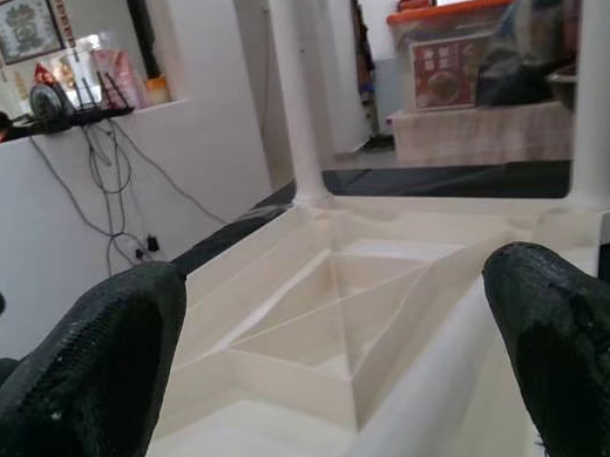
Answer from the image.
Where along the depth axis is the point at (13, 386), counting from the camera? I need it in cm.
6.1 cm.
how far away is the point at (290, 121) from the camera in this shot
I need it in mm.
619 mm.
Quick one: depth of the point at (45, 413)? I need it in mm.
59 mm.
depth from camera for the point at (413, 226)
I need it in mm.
550 mm.
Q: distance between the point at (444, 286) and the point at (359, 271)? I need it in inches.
3.0 in.
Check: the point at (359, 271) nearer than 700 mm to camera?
Yep.
